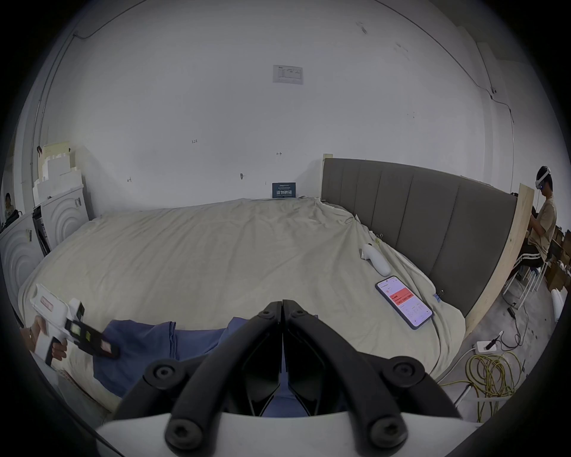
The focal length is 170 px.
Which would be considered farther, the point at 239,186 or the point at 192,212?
the point at 239,186

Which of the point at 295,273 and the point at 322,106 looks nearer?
the point at 295,273

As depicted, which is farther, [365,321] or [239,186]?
[239,186]

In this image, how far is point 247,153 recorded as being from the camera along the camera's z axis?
1.092m

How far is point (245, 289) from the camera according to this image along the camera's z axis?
0.388 m

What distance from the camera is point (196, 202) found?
1.150 m

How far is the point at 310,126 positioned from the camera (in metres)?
1.082

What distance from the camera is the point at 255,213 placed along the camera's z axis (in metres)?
0.870

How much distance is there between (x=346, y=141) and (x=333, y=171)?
436 mm

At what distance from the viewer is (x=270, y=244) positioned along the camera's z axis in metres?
0.579

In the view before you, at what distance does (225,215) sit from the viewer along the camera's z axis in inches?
33.79

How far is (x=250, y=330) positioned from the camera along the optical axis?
70 millimetres

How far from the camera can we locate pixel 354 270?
449 millimetres

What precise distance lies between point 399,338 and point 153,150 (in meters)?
1.607

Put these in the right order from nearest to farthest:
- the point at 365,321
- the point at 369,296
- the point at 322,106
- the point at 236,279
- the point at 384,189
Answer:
the point at 365,321, the point at 369,296, the point at 236,279, the point at 384,189, the point at 322,106

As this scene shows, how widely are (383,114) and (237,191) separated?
141.5 centimetres

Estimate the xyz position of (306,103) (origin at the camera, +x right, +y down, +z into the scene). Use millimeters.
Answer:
(152, -914, 1003)

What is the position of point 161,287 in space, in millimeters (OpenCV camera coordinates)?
(-331, 157, 358)

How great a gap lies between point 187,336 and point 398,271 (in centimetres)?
54.6

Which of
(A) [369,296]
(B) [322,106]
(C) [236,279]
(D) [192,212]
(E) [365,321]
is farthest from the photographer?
(B) [322,106]

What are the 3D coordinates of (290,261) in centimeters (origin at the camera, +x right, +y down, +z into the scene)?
(1.4, 9.5, 48.5)

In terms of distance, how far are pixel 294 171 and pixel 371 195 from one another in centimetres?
70.7

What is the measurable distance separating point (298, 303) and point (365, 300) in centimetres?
15.9
